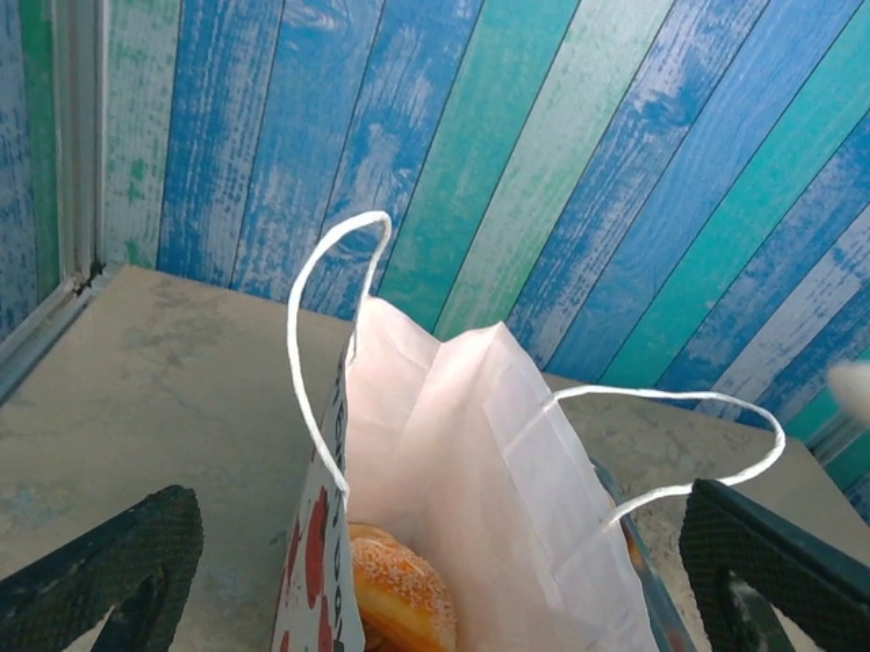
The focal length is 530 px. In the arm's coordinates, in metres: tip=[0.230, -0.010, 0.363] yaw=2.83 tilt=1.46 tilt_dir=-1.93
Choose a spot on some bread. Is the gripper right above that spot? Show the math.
Bread: at (403, 598)
Where the gripper would land: below the picture
Error right in the picture ≈ 0.062 m
Error up in the picture ≈ 0.122 m
Picture right, in the arm's axes = (cos(yaw), sin(yaw)) = (cos(2.83), sin(2.83)) = (-0.952, 0.307)
Picture up, in the arm's axes = (-sin(yaw), cos(yaw)) = (-0.307, -0.952)
Move = error right × picture right + error up × picture up = 0.062 × (-0.952, 0.307) + 0.122 × (-0.307, -0.952) = (-0.096, -0.097) m
Goal = tip + move = (0.230, -0.010) + (-0.096, -0.097) = (0.134, -0.107) m
Length of the move = √((-0.096)² + (-0.097)²) = 0.136 m
Lined up (within 0.02 m)? 0.136 ≥ 0.02, so no
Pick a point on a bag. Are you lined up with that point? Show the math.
Bag: at (460, 448)
Where the gripper would land: below the picture
Error right in the picture ≈ 0.080 m
Error up in the picture ≈ 0.200 m
Picture right, in the arm's axes = (cos(yaw), sin(yaw)) = (cos(2.83), sin(2.83)) = (-0.952, 0.307)
Picture up, in the arm's axes = (-sin(yaw), cos(yaw)) = (-0.307, -0.952)
Move = error right × picture right + error up × picture up = 0.080 × (-0.952, 0.307) + 0.200 × (-0.307, -0.952) = (-0.138, -0.166) m
Goal = tip + move = (0.230, -0.010) + (-0.138, -0.166) = (0.092, -0.176) m
Length of the move = √((-0.138)² + (-0.166)²) = 0.216 m
Lined up (within 0.02 m)? 0.216 ≥ 0.02, so no
